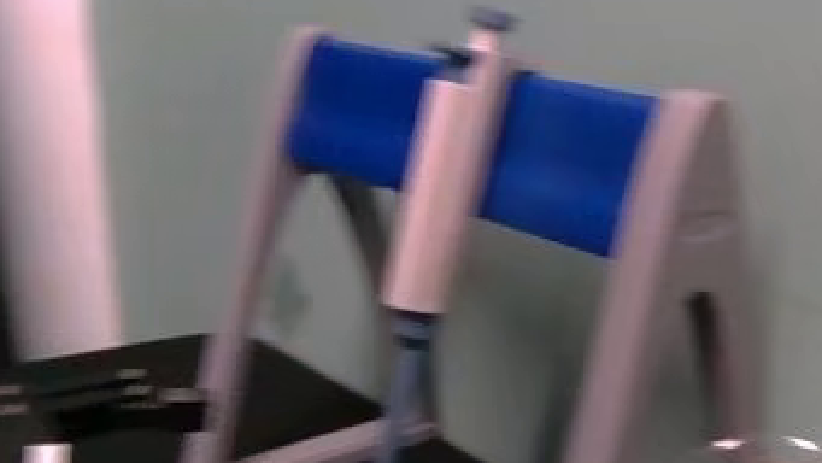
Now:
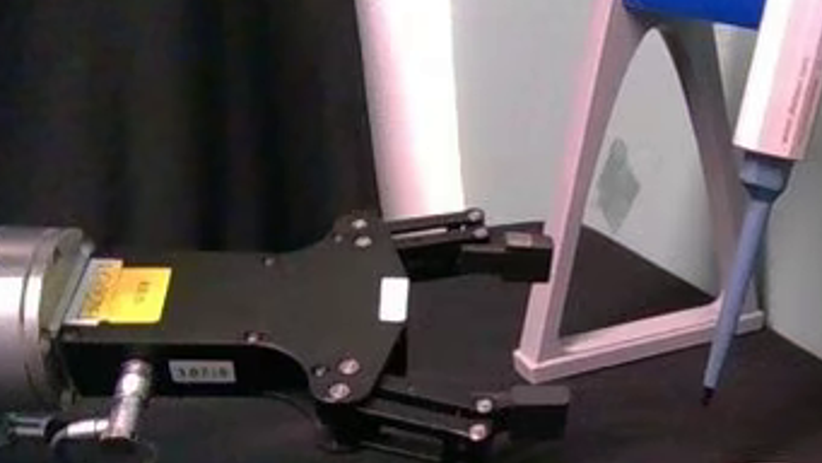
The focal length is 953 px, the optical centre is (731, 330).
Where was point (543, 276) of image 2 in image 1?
[198, 425]
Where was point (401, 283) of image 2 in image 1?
[48, 448]
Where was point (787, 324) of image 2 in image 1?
[455, 434]
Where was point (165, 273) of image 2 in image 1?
out of view
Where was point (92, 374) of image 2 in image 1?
out of view
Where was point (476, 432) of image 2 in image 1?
out of view
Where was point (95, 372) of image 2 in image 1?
out of view
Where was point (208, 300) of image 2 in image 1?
out of view
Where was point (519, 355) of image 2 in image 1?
out of view
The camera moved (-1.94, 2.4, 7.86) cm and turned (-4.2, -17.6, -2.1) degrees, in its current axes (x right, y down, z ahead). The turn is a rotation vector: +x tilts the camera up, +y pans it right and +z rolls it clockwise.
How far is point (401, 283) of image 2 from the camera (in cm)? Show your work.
In image 1: (48, 448)
Lens distortion: too large to triangulate
Depth: about 31.6 cm
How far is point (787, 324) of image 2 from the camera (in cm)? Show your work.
In image 1: (455, 434)
Lens distortion: small
Without the rotation = (455, 434) rotated by (4.2, 17.6, 2.1) degrees = (754, 356)
Shift in x = 754 - 787 = -33 px
Pixels from centre = 754 - 731 = 23 px
Depth = (focal length * move right - pixels from centre * move ahead) / shift = (953 * (-1.94) - 23 * 7.86) / (-33) = (-1848.82 - 180.78) / (-33) = -2029.6 / (-33) = 61.5 cm
